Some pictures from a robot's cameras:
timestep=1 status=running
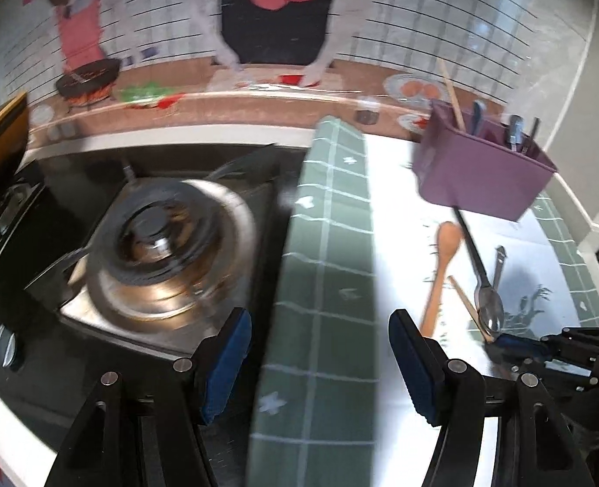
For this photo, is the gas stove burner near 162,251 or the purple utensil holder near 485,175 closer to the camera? the gas stove burner
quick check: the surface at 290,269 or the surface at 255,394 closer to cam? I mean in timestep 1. the surface at 255,394
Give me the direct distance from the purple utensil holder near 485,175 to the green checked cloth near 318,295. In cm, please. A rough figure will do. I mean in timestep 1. 24 cm
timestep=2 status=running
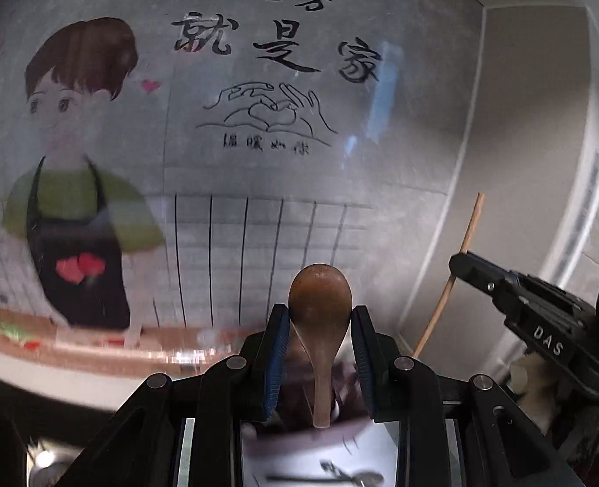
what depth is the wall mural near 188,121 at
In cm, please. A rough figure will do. 23 cm
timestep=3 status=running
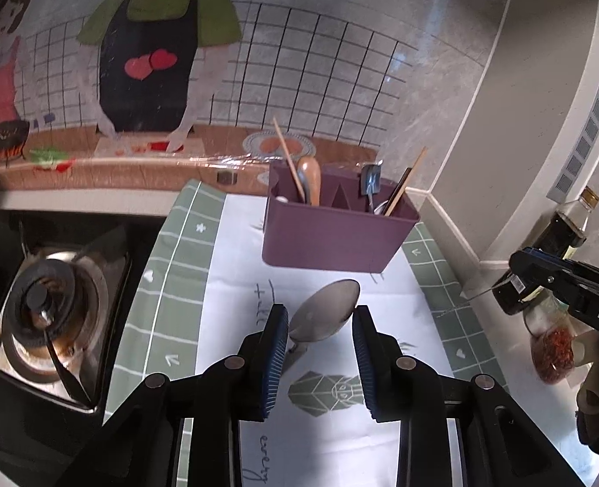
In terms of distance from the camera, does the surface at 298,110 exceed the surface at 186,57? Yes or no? yes
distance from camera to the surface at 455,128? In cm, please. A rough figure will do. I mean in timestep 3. 40 cm
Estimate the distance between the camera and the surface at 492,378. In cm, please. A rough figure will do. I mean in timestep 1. 6 cm
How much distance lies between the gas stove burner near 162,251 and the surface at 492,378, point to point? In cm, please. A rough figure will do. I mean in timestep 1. 22 cm
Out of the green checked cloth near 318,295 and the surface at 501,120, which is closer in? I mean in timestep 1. the green checked cloth near 318,295
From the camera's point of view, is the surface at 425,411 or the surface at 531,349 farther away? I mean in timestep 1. the surface at 531,349
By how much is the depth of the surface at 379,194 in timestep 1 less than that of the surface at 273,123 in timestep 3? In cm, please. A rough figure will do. 8 cm
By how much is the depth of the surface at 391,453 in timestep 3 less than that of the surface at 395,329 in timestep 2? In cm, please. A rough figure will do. 30 cm
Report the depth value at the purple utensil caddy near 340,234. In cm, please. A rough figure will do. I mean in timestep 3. 31 cm
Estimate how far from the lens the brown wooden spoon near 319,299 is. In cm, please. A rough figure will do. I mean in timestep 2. 12 cm
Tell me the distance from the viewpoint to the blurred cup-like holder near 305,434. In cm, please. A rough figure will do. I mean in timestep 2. 25 cm
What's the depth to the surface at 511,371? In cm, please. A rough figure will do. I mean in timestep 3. 28 cm
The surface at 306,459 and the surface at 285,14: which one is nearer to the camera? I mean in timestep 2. the surface at 285,14
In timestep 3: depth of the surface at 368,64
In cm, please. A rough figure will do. 32 cm
